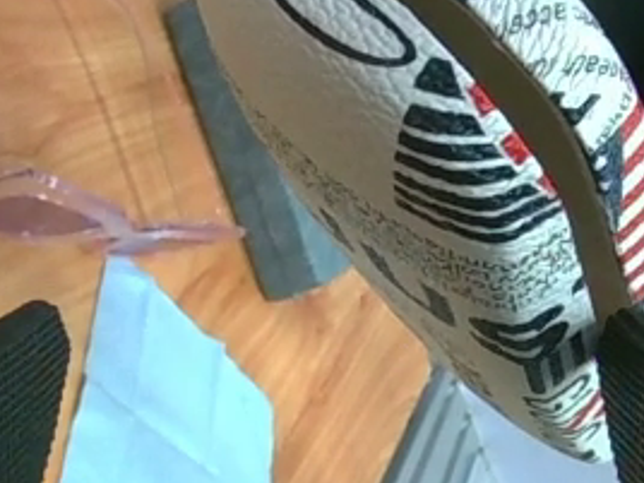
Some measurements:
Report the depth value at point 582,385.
14.2 cm or so.
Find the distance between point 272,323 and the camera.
It's about 53.9 cm away.
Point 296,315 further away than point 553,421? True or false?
True
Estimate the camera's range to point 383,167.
I'd estimate 10.9 cm.
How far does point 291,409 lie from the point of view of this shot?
53.0 cm or so.
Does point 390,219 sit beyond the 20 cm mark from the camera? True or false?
False
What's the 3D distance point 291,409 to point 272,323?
roughly 4.5 cm
